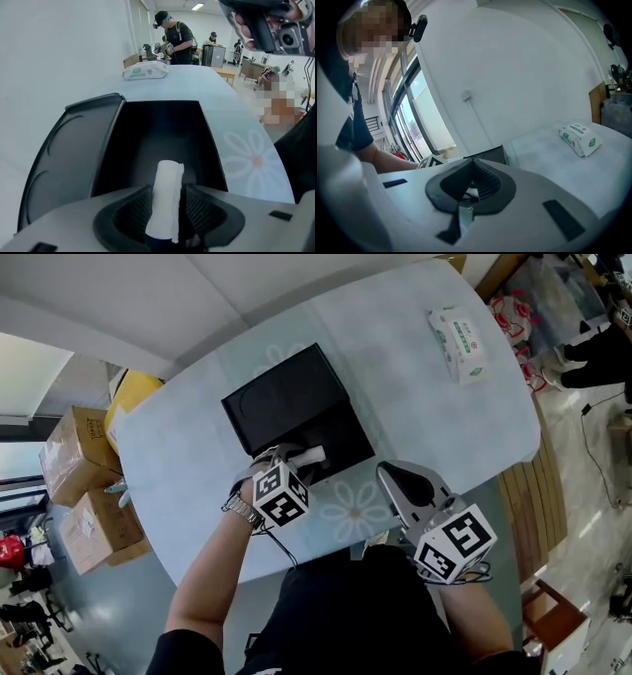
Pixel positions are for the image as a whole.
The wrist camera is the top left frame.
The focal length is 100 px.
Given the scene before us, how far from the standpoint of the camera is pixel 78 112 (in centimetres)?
17.0

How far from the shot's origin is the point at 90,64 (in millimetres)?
619

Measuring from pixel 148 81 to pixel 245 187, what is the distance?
0.42m

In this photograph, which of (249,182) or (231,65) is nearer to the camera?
(249,182)

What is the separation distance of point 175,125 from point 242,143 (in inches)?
5.36

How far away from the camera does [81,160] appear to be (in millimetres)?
97

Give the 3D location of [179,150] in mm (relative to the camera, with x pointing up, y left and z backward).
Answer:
(-41, -36, -156)

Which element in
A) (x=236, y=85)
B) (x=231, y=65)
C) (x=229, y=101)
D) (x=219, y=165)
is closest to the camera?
(x=219, y=165)

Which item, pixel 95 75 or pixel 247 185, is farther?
pixel 95 75

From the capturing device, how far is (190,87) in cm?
31.5

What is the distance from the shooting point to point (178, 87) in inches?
12.64

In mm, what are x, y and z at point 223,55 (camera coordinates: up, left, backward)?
(1749, -1517, -1862)

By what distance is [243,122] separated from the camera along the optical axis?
0.611ft

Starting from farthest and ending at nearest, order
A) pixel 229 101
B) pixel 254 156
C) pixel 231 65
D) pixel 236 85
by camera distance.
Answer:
pixel 231 65, pixel 236 85, pixel 229 101, pixel 254 156

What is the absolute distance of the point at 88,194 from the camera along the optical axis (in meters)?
0.07

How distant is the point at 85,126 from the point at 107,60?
0.99m

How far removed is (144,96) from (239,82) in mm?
3016

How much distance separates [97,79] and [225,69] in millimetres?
2480

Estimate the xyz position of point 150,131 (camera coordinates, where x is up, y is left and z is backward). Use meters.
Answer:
(-0.010, 0.013, -0.191)

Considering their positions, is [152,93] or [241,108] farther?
[152,93]

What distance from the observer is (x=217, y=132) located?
17.7 centimetres

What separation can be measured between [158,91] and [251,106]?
1.97 meters

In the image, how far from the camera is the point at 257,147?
0.450ft
